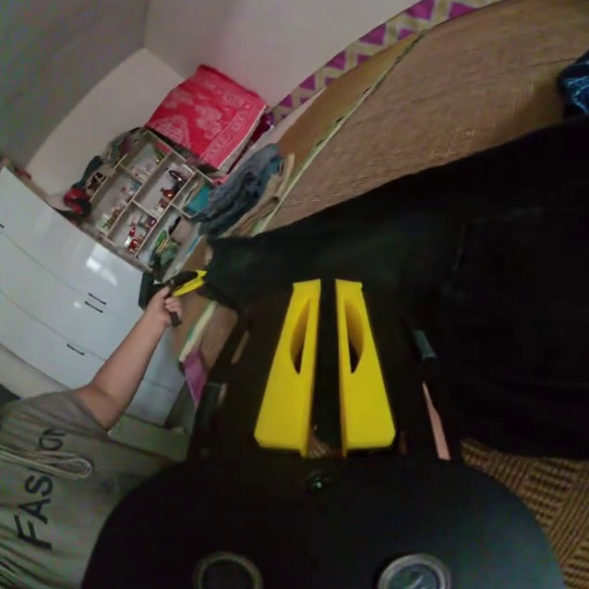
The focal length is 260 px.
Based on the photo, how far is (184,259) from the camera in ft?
7.262

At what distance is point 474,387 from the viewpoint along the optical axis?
17.5cm

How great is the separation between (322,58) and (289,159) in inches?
77.45

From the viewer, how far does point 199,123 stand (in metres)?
2.833

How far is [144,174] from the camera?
3.105 m

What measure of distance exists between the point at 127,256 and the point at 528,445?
12.245ft

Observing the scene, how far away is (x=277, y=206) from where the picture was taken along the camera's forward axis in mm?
912

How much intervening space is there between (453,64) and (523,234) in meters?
0.861

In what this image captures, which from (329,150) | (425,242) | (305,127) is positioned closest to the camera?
(425,242)

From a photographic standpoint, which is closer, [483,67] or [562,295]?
[562,295]

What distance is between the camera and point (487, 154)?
266mm

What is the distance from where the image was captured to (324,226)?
55.0 cm

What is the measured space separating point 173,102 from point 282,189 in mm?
3194

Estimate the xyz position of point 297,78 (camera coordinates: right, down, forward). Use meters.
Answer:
(-0.037, -2.411, 2.348)

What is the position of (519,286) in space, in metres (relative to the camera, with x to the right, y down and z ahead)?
(0.200, -0.005, 0.179)

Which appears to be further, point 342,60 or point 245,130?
point 245,130

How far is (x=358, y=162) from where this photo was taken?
24.89 inches

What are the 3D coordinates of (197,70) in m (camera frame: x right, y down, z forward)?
(-1.445, -2.997, 2.666)

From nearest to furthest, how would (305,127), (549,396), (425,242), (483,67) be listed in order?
(549,396) → (425,242) → (483,67) → (305,127)

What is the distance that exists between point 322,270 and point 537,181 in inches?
14.12

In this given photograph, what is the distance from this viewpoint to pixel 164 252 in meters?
3.188

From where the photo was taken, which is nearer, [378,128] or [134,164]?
[378,128]

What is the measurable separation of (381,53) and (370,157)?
182.3 cm
